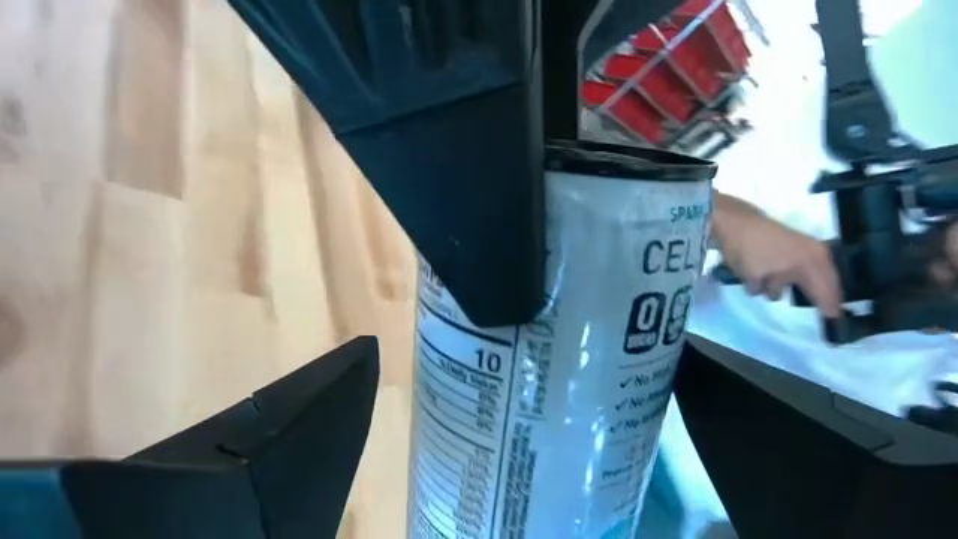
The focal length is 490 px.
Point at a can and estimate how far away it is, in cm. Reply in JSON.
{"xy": [544, 394], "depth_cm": 7.9}
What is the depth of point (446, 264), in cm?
7.2
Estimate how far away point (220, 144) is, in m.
0.325
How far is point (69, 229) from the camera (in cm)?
23.0
